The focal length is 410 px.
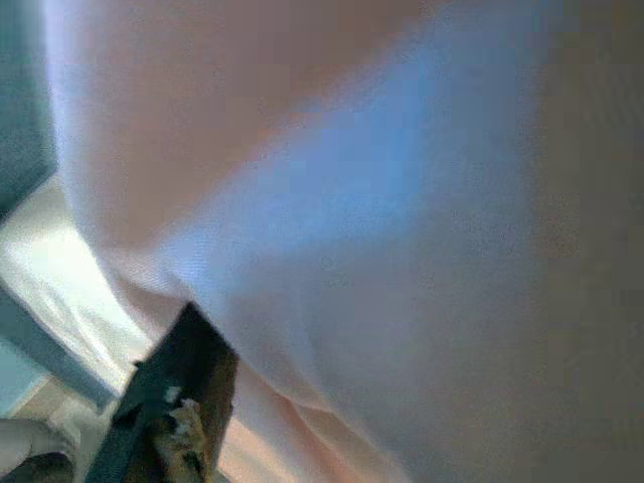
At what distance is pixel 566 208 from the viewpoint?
6.6 cm

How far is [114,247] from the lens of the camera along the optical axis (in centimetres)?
8.0

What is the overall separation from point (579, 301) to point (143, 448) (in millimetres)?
74

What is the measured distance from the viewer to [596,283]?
0.218ft

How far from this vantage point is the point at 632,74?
2.39 inches

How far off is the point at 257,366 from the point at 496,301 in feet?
0.14

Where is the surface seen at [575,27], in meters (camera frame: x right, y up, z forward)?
(0.039, 0.032, 0.062)

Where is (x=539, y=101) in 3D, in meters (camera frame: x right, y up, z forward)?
(0.035, 0.022, 0.064)

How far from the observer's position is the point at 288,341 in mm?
69

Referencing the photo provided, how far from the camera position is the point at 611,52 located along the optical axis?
6.1 cm

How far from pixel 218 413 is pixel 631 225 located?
7.4cm

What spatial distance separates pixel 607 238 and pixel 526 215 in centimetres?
1.3

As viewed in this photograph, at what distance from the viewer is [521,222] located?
68 mm

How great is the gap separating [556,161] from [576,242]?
0.044ft

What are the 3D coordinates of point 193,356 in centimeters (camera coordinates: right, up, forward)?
(-2.0, -1.9, 6.5)

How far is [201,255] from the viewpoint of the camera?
6.8 cm

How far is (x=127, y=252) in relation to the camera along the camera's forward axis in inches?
3.10
